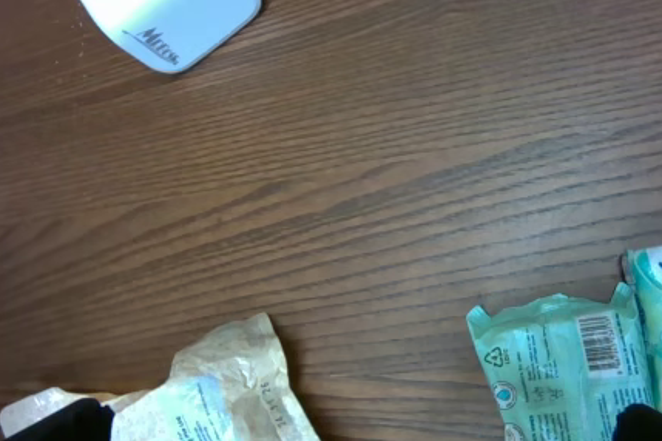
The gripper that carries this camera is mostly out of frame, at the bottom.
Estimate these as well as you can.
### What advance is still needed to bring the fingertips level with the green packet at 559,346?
12.0 cm

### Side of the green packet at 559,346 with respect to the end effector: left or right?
right

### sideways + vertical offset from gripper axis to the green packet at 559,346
right 8.5 cm / down 6.8 cm

